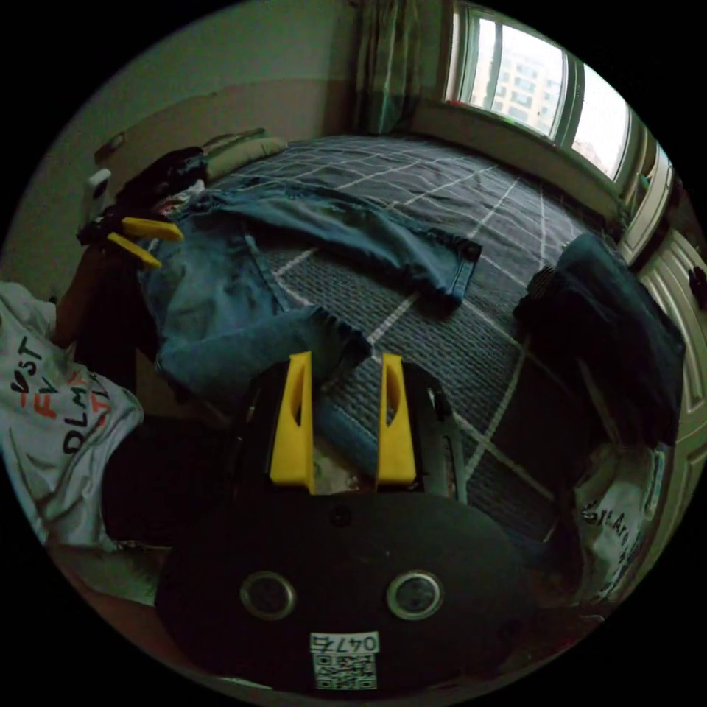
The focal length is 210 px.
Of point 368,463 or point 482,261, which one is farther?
point 482,261

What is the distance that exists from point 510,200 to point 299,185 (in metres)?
0.930

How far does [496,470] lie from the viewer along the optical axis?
0.215 m

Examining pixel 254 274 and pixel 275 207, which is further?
pixel 275 207

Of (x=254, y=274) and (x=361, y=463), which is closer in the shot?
(x=361, y=463)

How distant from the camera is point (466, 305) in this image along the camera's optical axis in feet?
1.083

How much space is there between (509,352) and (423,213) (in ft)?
1.435

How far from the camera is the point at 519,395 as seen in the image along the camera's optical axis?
0.849 ft

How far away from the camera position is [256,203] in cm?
44.1

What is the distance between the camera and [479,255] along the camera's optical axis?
0.400 meters

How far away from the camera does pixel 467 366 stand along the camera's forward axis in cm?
28.1

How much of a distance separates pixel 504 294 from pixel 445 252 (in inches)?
5.90

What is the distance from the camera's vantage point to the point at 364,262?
35.9cm

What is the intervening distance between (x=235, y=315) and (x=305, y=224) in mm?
262

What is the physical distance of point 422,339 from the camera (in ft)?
0.983

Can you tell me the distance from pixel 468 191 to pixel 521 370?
0.813m

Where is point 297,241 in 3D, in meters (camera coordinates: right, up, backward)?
(-0.123, 0.244, -0.384)

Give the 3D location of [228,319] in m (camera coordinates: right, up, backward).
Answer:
(-0.198, 0.059, -0.285)

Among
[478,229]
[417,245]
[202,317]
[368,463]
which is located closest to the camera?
[368,463]

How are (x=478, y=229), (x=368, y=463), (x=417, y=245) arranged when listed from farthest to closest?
(x=478, y=229) → (x=417, y=245) → (x=368, y=463)

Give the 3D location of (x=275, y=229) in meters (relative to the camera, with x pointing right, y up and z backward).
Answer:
(-0.176, 0.281, -0.383)

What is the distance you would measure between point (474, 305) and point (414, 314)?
122 millimetres

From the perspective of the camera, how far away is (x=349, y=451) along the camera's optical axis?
0.230 m
